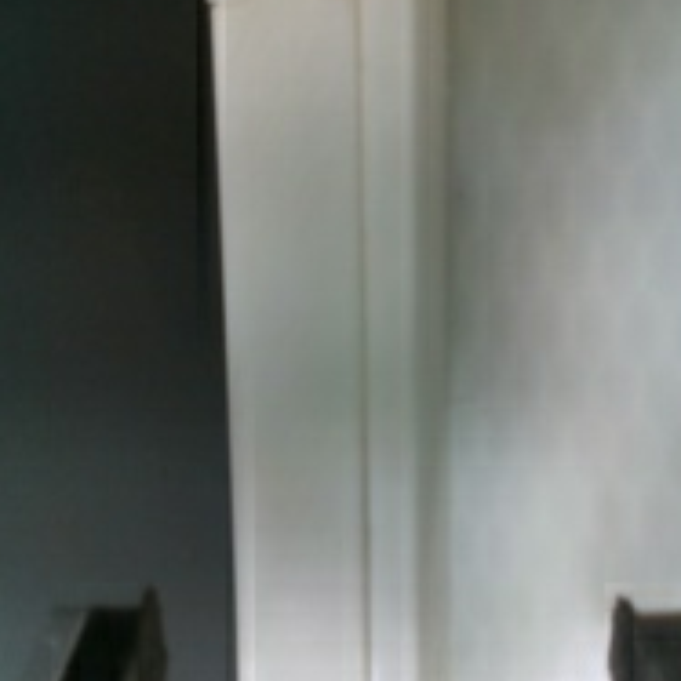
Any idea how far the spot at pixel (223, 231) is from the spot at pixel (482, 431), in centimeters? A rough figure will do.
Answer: Looks like 5 cm.
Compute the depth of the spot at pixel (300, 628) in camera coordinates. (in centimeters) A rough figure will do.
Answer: The spot at pixel (300, 628) sits about 9 cm away.
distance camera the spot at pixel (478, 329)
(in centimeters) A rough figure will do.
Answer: Somewhere near 10 cm.
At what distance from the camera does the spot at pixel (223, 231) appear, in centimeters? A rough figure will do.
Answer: Somewhere near 8 cm.
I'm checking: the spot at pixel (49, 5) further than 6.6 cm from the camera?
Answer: Yes
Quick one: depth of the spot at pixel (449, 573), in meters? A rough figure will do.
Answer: I'd estimate 0.10 m.
